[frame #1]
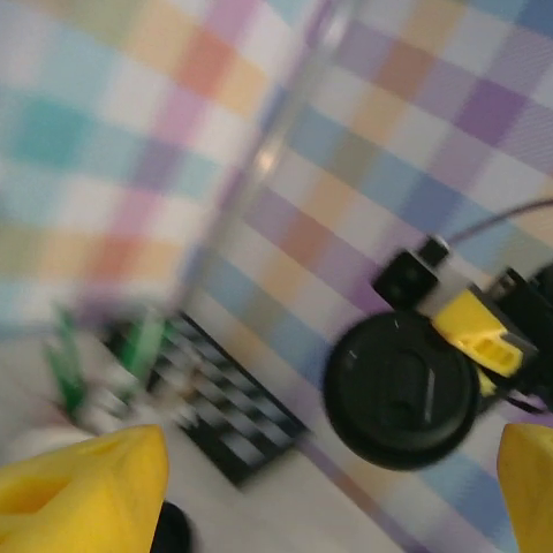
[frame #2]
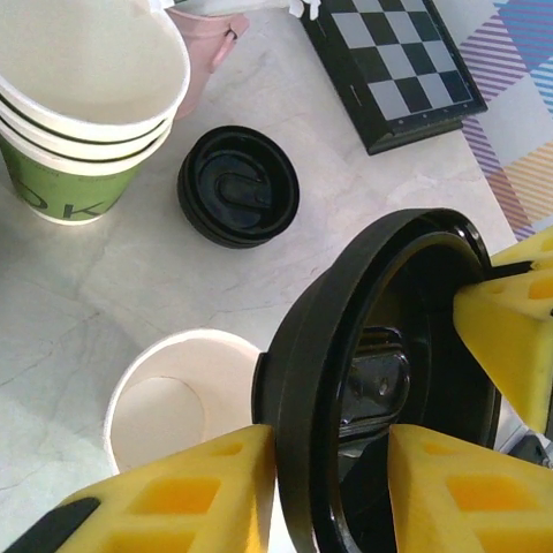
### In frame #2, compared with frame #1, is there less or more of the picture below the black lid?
more

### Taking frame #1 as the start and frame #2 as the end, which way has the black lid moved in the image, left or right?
left

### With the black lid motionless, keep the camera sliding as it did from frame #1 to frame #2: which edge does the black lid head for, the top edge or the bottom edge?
the top edge

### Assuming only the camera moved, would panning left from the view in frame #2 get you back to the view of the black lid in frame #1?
yes

